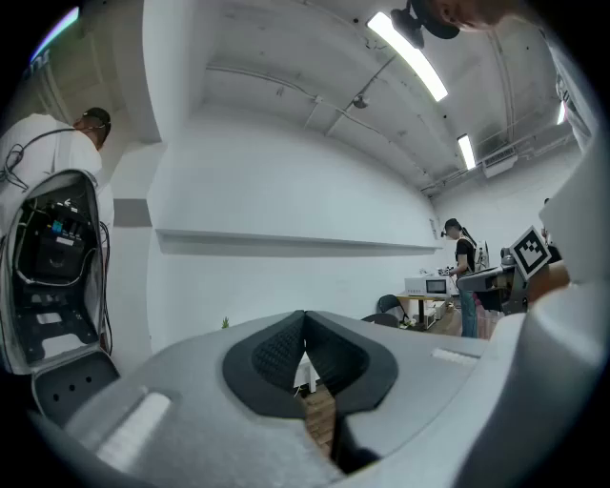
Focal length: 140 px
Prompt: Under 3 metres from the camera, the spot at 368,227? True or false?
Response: true

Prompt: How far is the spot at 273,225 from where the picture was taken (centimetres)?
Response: 121

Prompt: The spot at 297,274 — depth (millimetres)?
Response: 1373

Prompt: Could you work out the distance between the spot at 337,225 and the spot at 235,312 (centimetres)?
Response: 130

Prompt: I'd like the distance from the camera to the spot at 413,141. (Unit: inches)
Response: 86

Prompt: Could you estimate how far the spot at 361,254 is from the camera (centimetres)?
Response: 182

